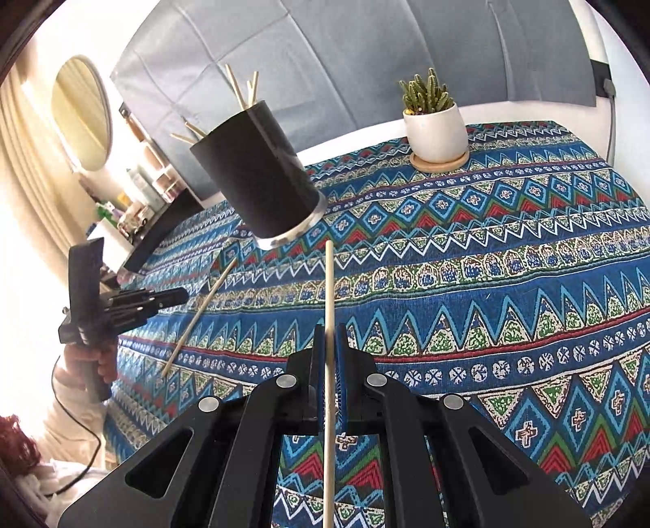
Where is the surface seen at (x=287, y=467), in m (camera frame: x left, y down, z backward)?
(0.024, 0.130, -0.127)

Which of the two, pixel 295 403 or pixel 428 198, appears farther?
pixel 428 198

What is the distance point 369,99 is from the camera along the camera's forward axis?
402mm

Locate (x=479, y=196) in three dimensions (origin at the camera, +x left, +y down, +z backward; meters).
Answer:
(-0.155, -0.074, -0.207)

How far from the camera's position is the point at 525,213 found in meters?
0.167

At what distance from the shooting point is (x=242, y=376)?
0.197 m

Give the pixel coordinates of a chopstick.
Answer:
(329, 308)

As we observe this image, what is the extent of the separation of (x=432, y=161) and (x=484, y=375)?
0.813ft

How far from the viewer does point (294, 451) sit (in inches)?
5.29

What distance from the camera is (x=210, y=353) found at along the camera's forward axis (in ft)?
0.772

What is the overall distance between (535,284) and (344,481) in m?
0.179

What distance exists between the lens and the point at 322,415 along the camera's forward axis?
0.234 feet

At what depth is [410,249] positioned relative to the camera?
205 mm

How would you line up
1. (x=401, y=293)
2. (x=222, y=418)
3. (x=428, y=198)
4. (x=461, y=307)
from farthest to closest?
(x=428, y=198)
(x=401, y=293)
(x=461, y=307)
(x=222, y=418)

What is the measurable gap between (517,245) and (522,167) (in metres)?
0.133

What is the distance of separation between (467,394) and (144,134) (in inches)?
37.61

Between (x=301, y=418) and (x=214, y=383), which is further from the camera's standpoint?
(x=214, y=383)

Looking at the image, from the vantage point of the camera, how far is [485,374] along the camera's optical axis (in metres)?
0.115
